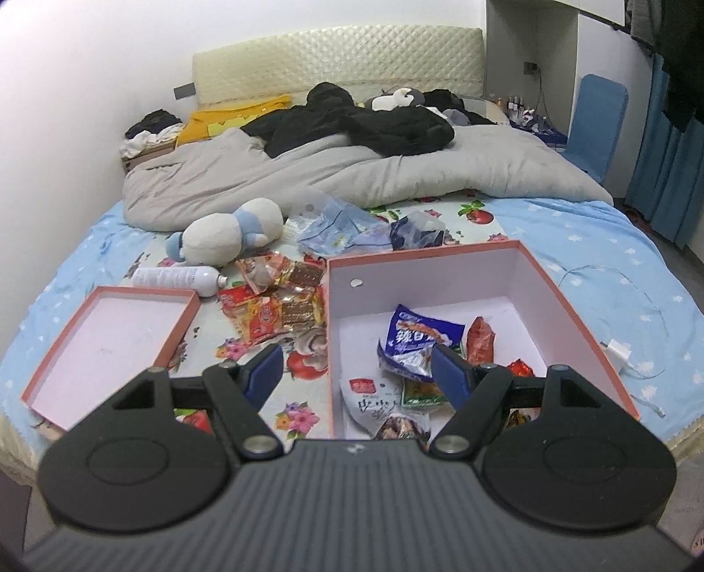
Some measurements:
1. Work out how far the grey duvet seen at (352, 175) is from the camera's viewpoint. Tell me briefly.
The grey duvet seen at (352, 175) lies at roughly 78.5 cm from the camera.
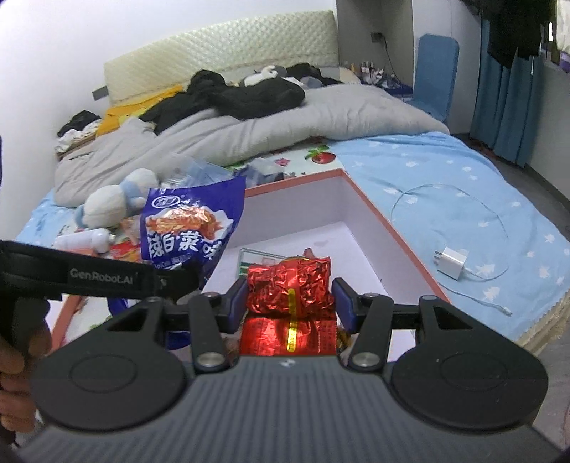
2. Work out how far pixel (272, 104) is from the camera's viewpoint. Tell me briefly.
Pixel (272, 104) lies at roughly 85.2 cm from the camera.
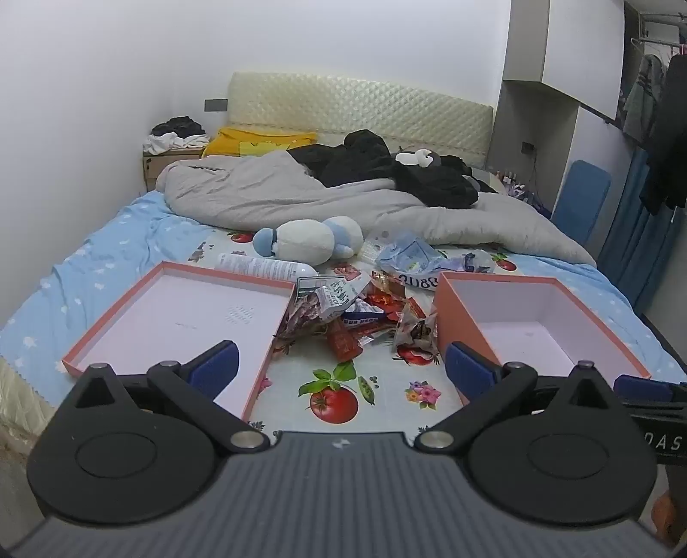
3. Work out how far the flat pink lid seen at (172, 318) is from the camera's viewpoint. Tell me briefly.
The flat pink lid seen at (172, 318) lies at roughly 53.3 cm from the camera.
